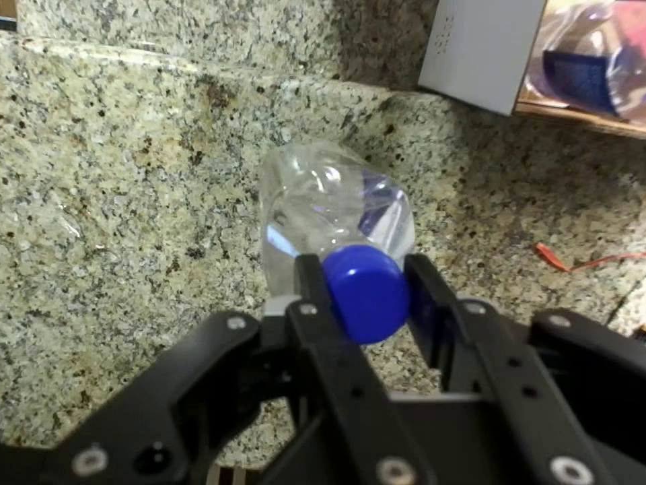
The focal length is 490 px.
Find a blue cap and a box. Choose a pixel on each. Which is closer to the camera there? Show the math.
Blue cap: at (368, 285), depth ≈ 15.6 cm
Box: at (484, 31), depth ≈ 39.6 cm
Depths: 15.6 < 39.6
Answer: blue cap
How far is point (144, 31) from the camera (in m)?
0.55
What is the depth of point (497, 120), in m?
0.48
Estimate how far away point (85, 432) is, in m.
0.09
